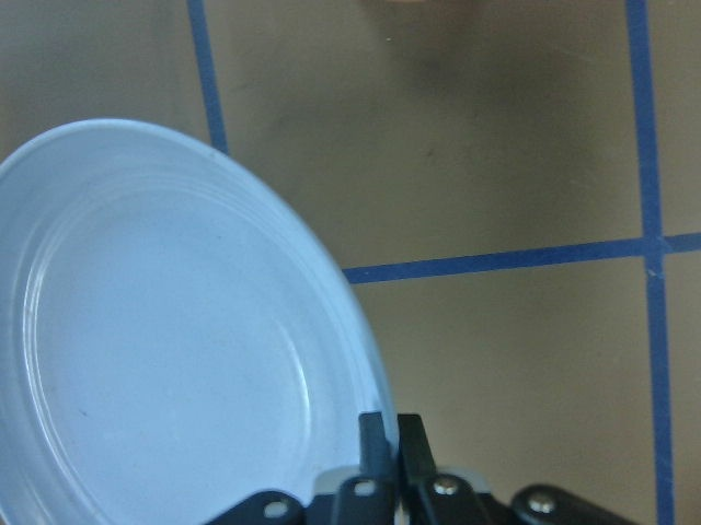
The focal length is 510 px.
Q: Which is closest to the camera between the surface at (56, 175) and the surface at (628, 358)?
A: the surface at (56, 175)
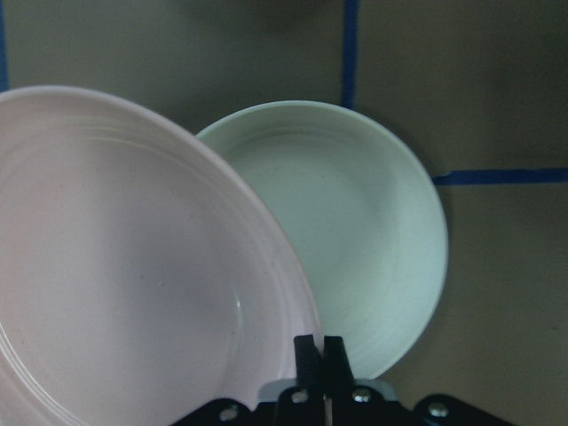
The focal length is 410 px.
Q: Which is closest to the camera between the surface at (435, 119) and the surface at (212, 248)?
A: the surface at (212, 248)
